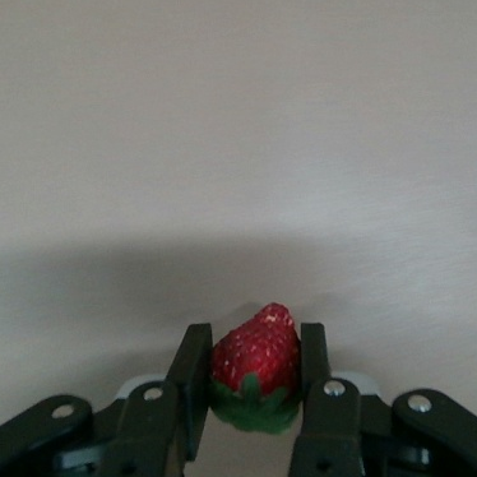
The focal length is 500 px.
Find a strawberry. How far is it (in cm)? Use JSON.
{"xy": [255, 361], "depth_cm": 13.8}
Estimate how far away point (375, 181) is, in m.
0.185
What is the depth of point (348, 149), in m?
0.187
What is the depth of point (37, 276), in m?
0.175
